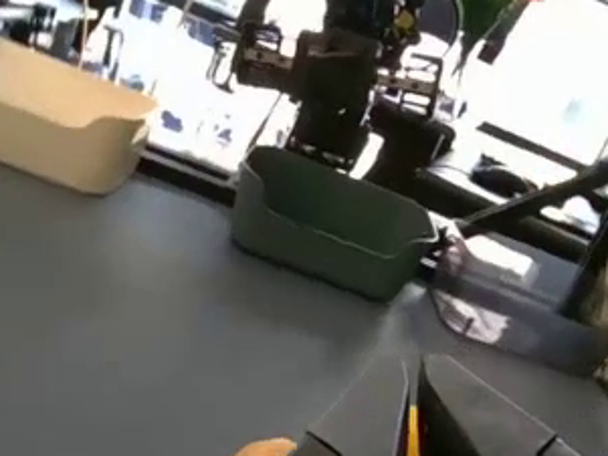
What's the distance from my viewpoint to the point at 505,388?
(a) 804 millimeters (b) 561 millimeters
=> b
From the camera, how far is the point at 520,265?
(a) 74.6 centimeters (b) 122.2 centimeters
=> a
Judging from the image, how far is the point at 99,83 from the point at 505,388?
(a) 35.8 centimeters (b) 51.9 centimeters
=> b
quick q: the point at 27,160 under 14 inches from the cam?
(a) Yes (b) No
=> b
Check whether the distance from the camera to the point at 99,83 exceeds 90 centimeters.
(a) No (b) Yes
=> a
